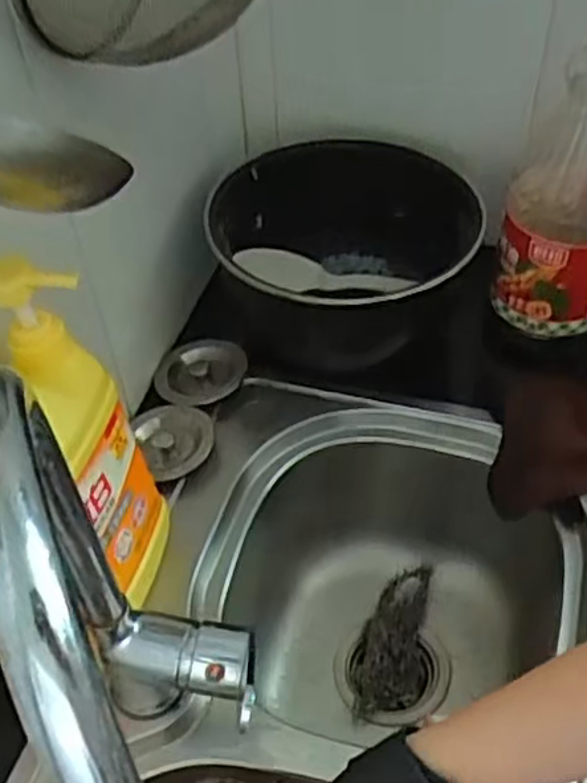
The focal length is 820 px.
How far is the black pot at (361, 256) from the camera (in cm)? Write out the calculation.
Edge pixels: (204, 231), (485, 231)
True size ≈ 25.4 cm
Apparent size = 485 - 204 = 281 px
Distance = focal length × true size / apparent size = 820 × 25.4 / 281 = 74.1 cm
